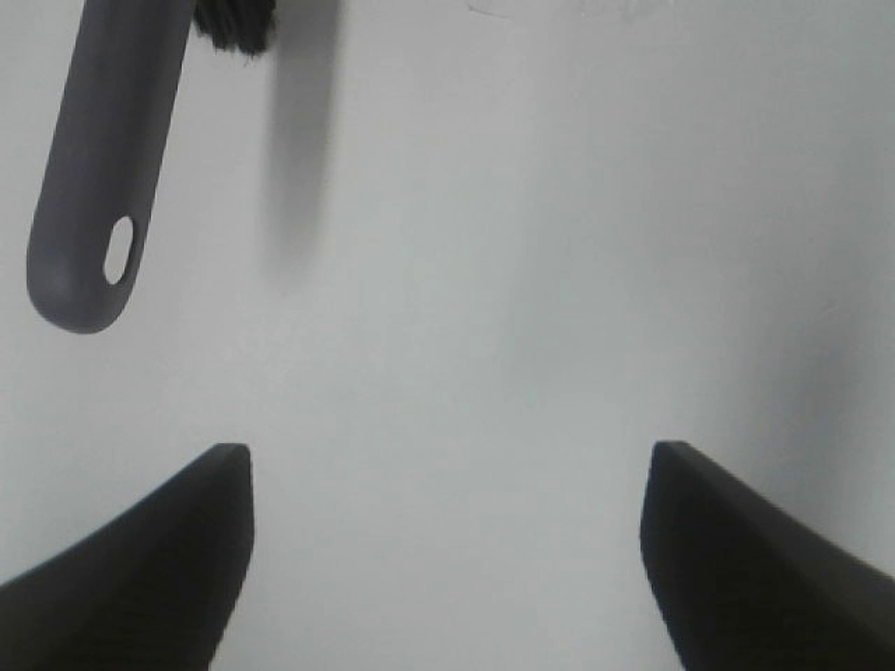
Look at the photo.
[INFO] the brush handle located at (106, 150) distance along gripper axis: 0.122 meters
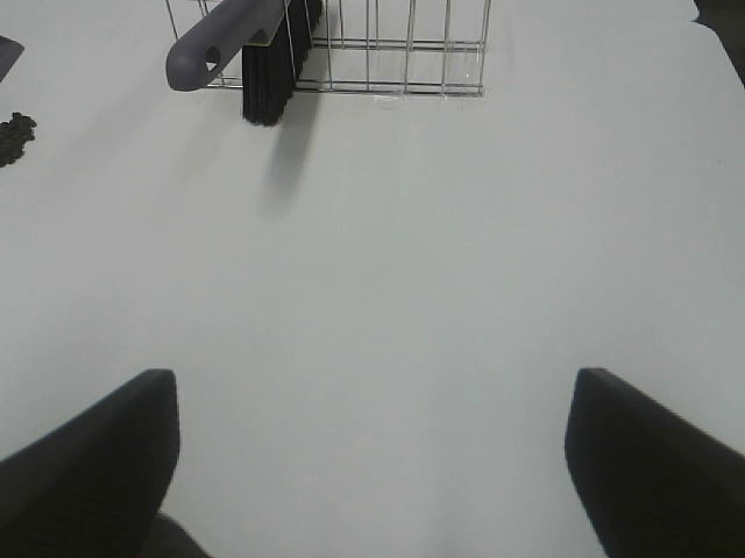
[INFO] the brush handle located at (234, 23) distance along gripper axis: 0.353 meters
